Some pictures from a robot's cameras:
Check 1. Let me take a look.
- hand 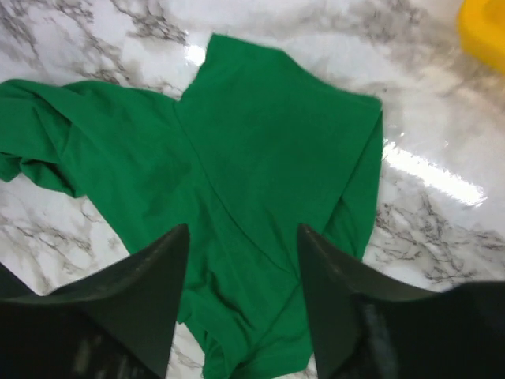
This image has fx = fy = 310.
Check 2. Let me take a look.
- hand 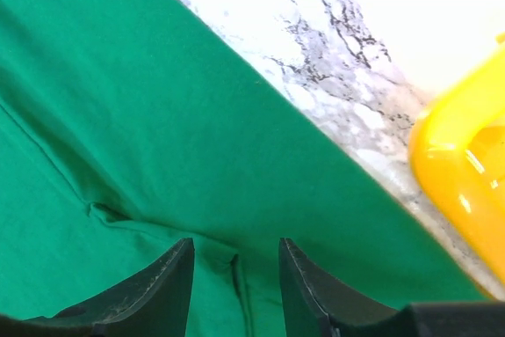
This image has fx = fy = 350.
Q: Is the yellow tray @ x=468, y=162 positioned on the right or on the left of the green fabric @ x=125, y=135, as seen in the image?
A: right
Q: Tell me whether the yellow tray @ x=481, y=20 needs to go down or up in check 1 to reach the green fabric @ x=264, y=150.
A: down
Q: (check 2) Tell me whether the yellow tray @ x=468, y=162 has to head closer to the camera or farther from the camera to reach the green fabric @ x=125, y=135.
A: farther
